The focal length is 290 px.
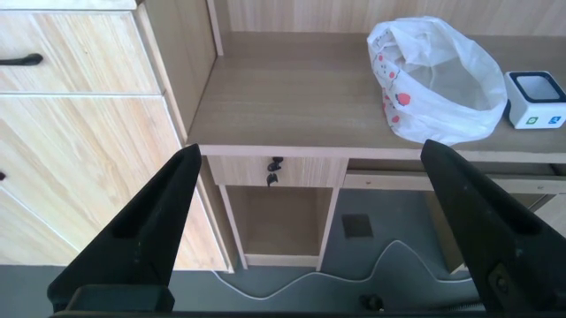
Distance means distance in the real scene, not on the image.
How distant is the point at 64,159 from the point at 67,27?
11.59 inches

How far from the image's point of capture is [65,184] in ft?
2.085

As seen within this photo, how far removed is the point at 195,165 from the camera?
0.417ft

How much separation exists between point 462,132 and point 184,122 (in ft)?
1.669

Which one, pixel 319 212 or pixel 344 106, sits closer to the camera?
pixel 344 106

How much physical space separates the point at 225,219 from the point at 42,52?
55.2 cm

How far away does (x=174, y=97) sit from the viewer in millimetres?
492

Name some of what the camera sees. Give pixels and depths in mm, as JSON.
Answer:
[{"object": "drawers", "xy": [79, 61], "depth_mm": 424}]

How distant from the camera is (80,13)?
14.82 inches

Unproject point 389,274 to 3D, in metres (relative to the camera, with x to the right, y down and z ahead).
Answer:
(0.385, 0.397, 1.059)

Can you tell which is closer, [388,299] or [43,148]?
[43,148]

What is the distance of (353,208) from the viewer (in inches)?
47.56

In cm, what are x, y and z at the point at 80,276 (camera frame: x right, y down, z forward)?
(-4.9, 2.7, 7.0)

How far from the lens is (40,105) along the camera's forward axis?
1.577ft

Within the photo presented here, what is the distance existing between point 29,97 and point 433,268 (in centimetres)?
124.2

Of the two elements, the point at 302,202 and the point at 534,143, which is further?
the point at 302,202

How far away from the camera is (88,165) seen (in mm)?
590

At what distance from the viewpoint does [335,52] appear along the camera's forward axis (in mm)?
762
